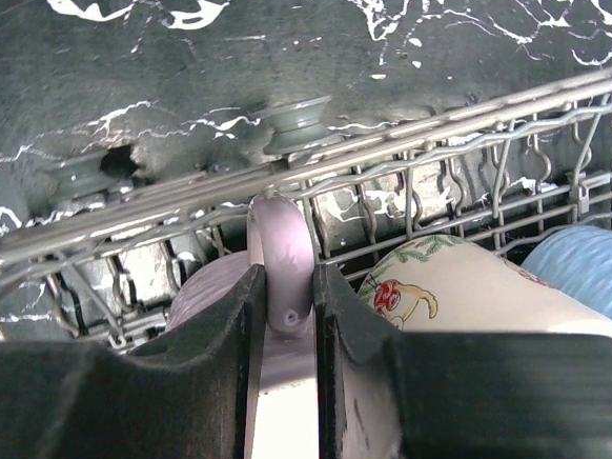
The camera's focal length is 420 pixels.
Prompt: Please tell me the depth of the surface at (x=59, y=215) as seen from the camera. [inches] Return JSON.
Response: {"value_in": 8.5}

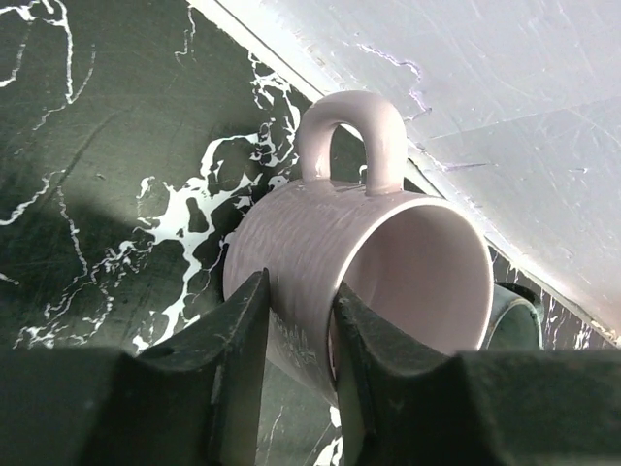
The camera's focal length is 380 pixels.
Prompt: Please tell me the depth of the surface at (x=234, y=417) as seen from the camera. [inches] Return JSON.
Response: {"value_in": 2.9}

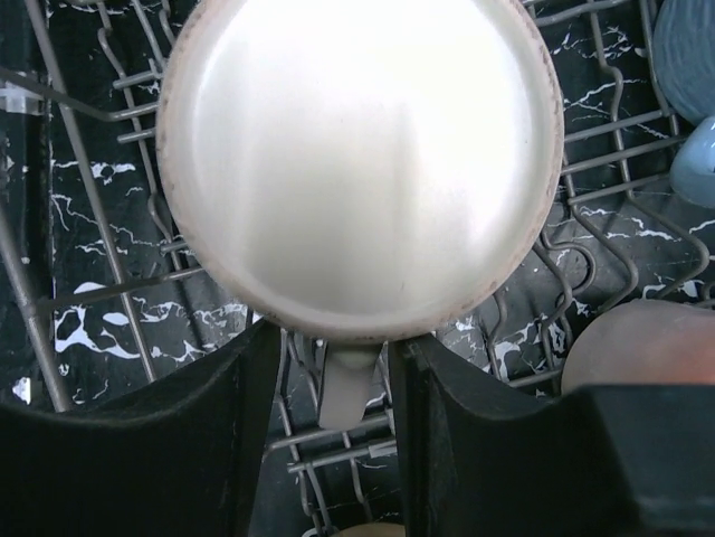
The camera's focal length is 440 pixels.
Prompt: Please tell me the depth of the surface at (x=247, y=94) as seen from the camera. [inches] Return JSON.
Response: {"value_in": 4.1}

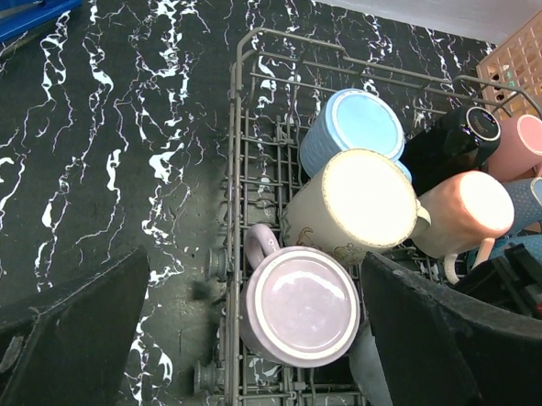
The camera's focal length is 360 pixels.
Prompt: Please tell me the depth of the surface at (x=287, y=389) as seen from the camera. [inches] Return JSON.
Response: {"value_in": 14.0}

